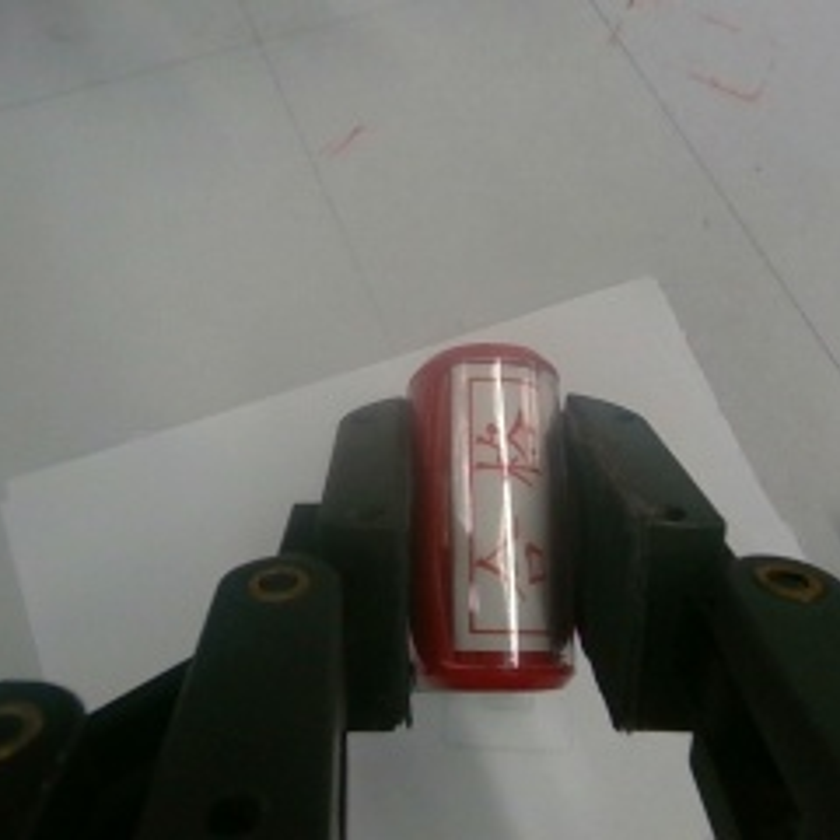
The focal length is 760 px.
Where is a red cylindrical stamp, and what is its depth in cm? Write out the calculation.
Position in the image: (488, 610)
Endpoints: (489, 344), (494, 687)
Size in pixels = sqrt((494 - 489)^2 + (687 - 344)^2) = 343 px
Actual size ≈ 4.2 cm
Distance from the camera = focal length * actual size / size in pixels = 760 * 4.2 / 343 = 9.3 cm
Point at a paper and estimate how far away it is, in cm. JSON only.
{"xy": [145, 516], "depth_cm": 15.0}
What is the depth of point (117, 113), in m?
0.191
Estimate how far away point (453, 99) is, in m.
0.195
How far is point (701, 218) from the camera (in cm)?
18.4
